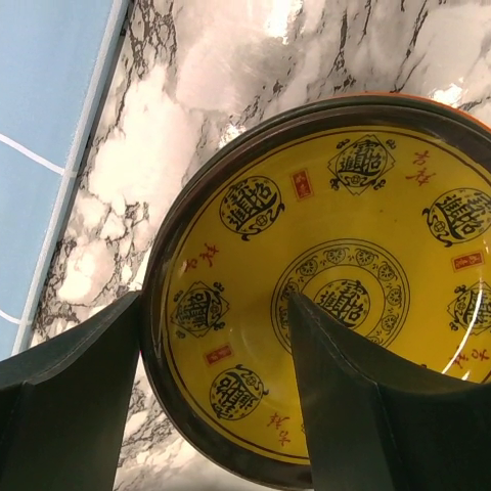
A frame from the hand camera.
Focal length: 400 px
Q1. Forward gap along the gripper's pointing direction between gripper tips and the mustard-yellow plate at (363, 205)?
A1. 2.2 centimeters.

Q2. What's the lateral misalignment of the mustard-yellow plate at (363, 205) relative to the jaws?
A2. 5.3 centimeters right.

